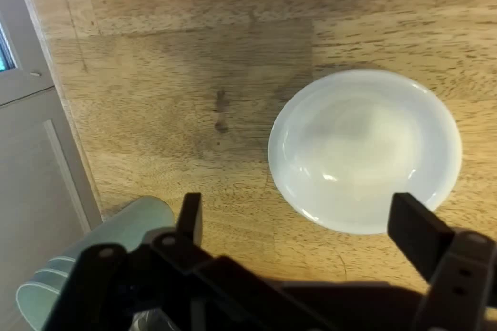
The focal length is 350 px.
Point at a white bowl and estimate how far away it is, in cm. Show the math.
Position in the image: (365, 142)
Edge pixels: (278, 188), (448, 111)
Size in the image = sqrt((448 - 278)**2 + (188 - 111)**2) = 187 px
Real size ~ 14.8 cm
Depth = focal length * real size / size in the image = 350 * 14.8 / 187 = 27.7 cm
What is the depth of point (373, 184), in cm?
30.3
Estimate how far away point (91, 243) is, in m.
0.33
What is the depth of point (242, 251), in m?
0.41
